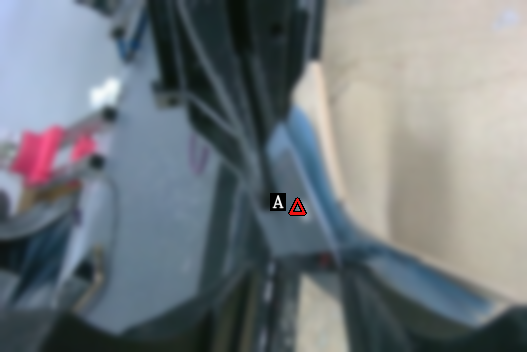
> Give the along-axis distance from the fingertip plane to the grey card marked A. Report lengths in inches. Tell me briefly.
0.6in forward.
